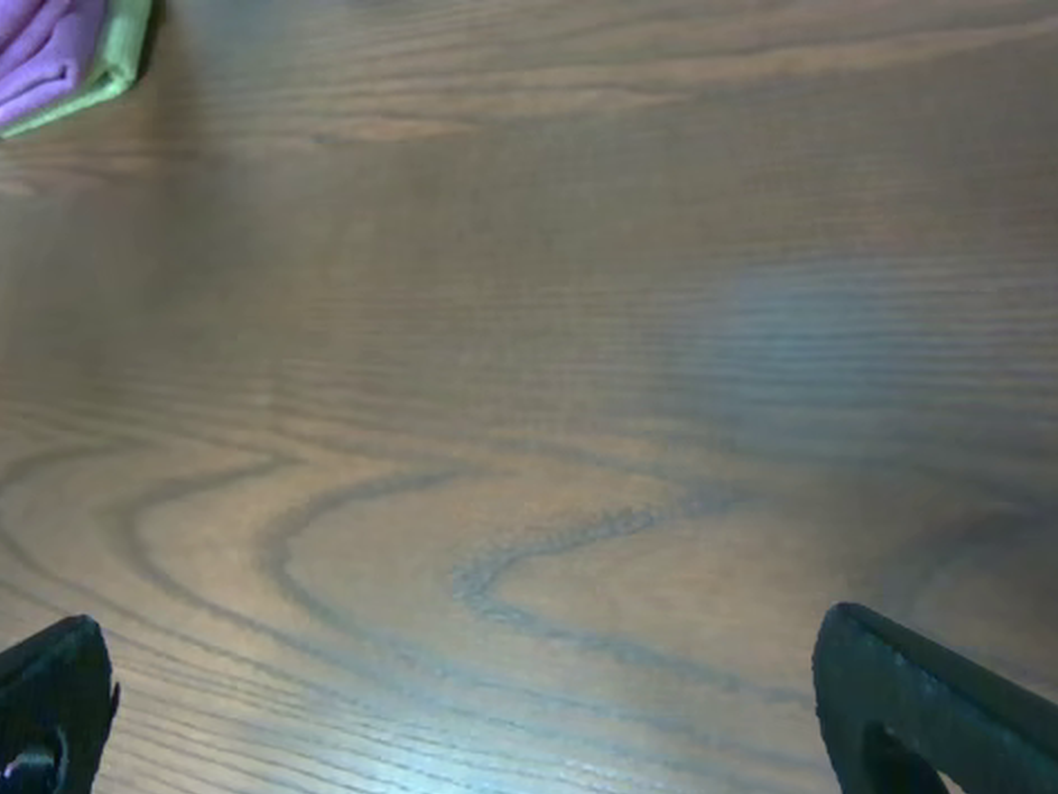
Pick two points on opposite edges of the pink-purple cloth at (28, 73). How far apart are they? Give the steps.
True size ≈ 4.5 cm
Edge pixels: (6, 48), (51, 101)
Size in pixels = √((51 - 6)² + (101 - 48)²) = 70 px
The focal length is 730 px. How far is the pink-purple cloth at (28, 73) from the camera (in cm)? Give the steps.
Distance from the camera = focal length · true size / size in pixels = 730 · 4.5 / 70 = 46.9 cm
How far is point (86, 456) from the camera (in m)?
0.391
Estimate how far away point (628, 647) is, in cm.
24.8
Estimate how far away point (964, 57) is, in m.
0.278
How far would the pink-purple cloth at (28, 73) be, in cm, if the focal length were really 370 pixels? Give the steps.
Distance from the camera = focal length · true size / size in pixels = 370 · 4.5 / 70 = 23.8 cm
